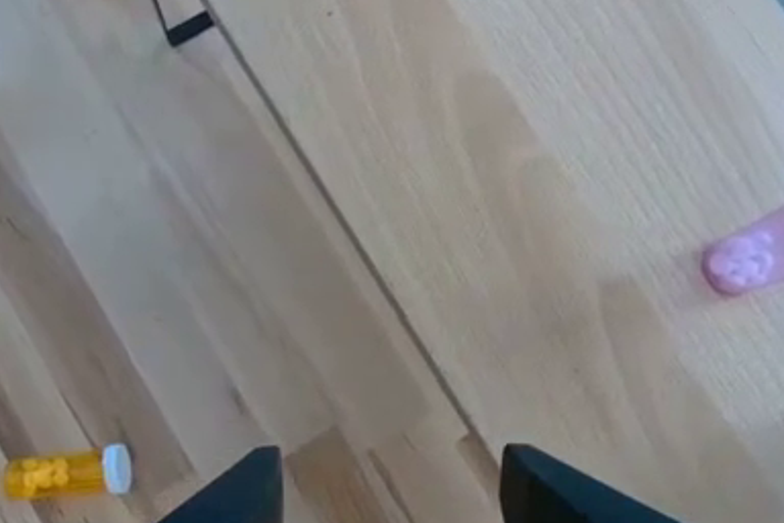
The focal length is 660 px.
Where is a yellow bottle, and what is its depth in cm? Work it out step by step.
Location: (78, 472)
Edges: (4, 477), (130, 467)
Apparent size = sqrt((130 - 4)**2 + (477 - 467)**2) = 126 px
Physical size ~ 6.8 cm
Distance = focal length * physical size / apparent size = 660 * 6.8 / 126 = 35.6 cm
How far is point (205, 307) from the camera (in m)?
0.388
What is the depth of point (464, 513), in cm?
38.1
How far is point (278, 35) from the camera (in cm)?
25.2
